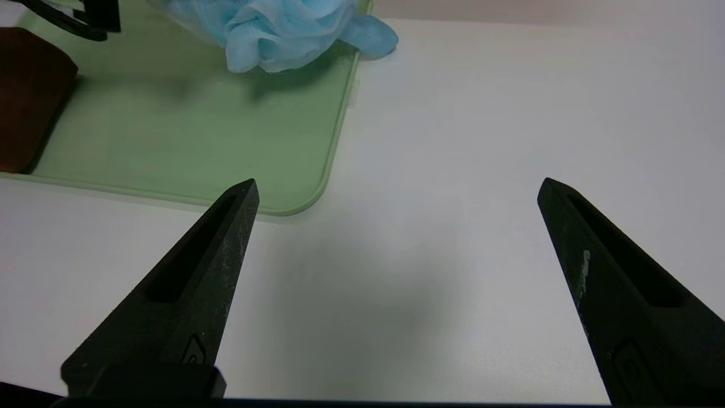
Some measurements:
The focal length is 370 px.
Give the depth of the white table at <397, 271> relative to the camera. Approximately 9.9 in.
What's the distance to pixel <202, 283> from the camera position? Approximately 2.9 in.
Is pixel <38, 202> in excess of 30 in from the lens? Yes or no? No.
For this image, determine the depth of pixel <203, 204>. Approximately 11.2 in.
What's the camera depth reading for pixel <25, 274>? Approximately 10.9 in.
